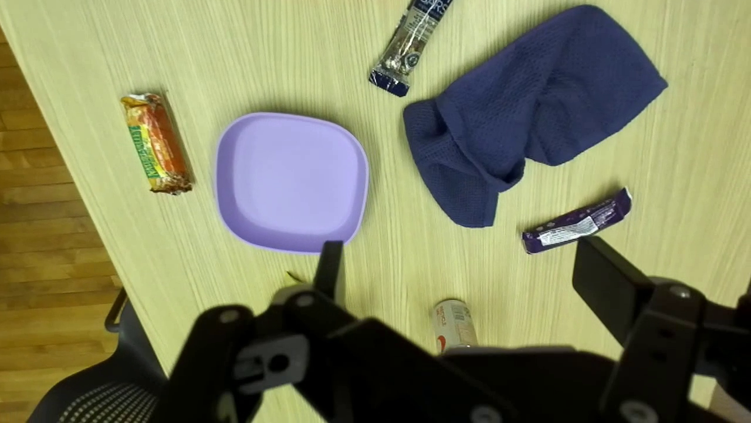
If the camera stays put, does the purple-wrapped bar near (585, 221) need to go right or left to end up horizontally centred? left
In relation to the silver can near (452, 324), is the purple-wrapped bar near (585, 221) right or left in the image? right
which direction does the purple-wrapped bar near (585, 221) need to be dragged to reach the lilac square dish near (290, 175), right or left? left
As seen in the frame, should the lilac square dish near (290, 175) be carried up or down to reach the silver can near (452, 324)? down
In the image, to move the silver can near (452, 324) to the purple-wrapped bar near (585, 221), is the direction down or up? up
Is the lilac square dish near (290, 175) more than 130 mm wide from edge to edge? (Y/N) Y
